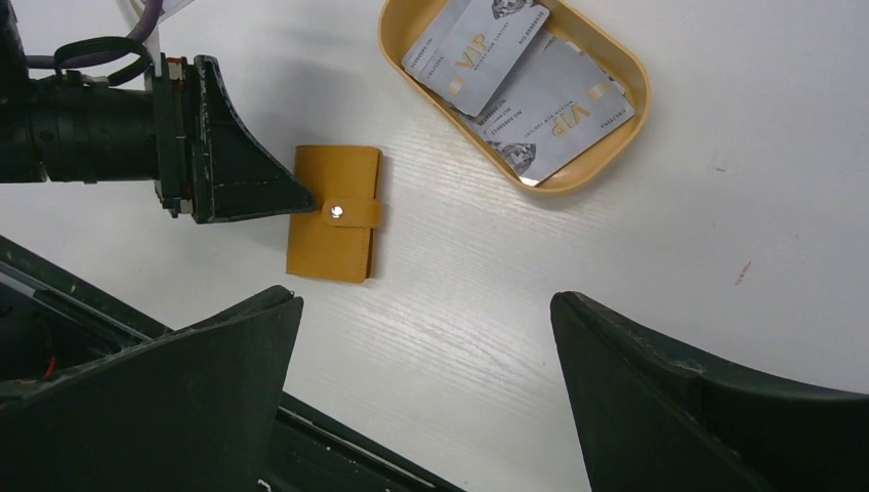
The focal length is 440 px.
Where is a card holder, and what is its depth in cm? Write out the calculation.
Position in the image: (330, 251)
Edges: (330, 279), (341, 145)
Size in the image = sqrt((341 - 330)^2 + (279 - 145)^2) = 134 px
True size: about 10.3 cm
Distance from the camera = focal length * true size / size in the image = 440 * 10.3 / 134 = 33.8 cm
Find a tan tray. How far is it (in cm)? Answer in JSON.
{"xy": [577, 30], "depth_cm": 28.7}
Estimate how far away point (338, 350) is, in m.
0.354
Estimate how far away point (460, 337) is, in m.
0.324
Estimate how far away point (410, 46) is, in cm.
33.0
